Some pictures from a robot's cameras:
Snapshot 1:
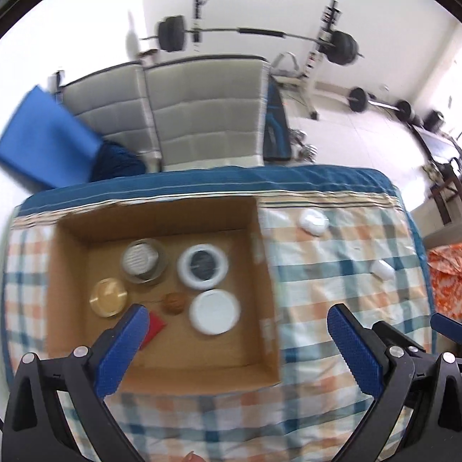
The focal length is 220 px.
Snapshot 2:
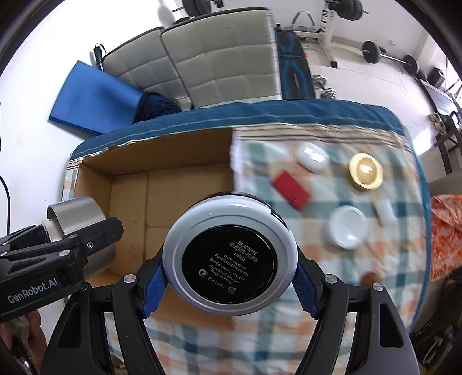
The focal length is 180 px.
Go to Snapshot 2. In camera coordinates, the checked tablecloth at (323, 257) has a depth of 9.7 in.
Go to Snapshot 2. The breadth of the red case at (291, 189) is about 1.4 in.
